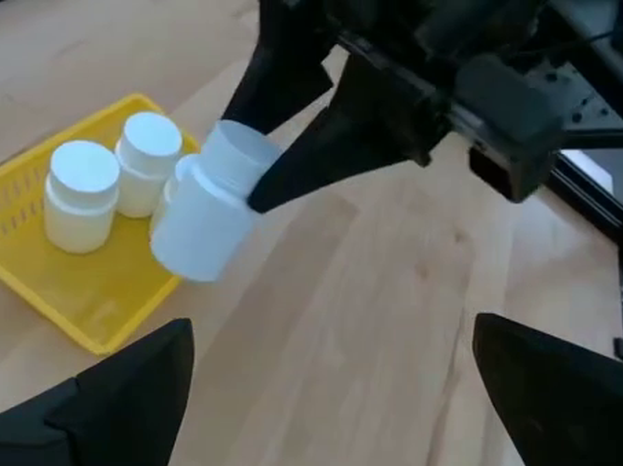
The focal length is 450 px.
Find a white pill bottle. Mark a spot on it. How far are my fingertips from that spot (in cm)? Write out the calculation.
Where the fingertips would meet: at (331, 330), depth ≈ 11.0 cm
White pill bottle: at (205, 226), depth ≈ 20.6 cm
Ahead = object depth − fingertip depth = 20.6 − 11.0 = 9.6 cm
Right of the fingertips ≈ -4.9 cm
Down from the fingertips ≈ -3.1 cm
Distance = √(ahead² + right² + down²) = √(9.6² + (-4.9)² + (-3.1)²) = 11.2 cm
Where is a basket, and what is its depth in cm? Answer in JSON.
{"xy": [95, 290], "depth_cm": 29.0}
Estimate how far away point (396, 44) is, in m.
0.176
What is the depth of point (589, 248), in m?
0.622
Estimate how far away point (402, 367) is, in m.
0.375
